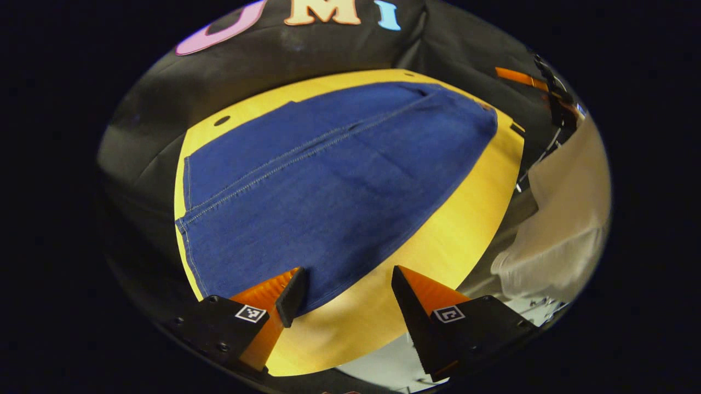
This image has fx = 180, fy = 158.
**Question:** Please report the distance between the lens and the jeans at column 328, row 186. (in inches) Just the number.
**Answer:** 8.0

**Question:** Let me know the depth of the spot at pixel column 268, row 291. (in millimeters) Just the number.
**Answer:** 96

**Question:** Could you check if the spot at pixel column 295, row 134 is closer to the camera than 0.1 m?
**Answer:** no

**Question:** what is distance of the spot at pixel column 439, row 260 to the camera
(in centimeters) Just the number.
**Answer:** 15.6

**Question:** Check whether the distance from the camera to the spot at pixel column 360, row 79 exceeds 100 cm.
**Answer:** no

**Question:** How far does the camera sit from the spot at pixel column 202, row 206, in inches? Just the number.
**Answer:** 7.4

